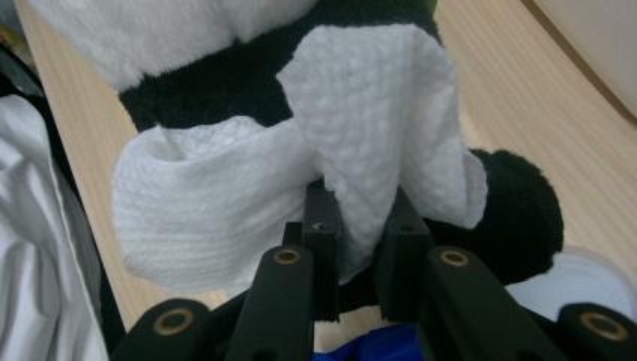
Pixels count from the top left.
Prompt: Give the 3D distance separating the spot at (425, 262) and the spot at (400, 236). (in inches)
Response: 0.3 in

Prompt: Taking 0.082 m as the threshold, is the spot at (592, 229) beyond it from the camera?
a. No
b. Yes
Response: b

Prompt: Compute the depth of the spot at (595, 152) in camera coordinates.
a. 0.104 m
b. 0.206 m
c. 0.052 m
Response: b

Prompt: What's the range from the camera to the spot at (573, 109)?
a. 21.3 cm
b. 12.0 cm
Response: a

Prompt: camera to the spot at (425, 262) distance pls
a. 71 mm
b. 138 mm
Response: a

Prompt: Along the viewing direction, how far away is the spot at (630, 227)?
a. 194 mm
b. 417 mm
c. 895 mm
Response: a

